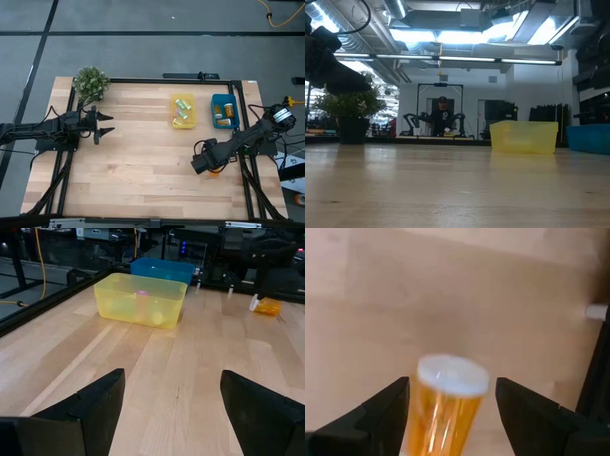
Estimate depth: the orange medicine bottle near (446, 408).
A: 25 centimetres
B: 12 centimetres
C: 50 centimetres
B
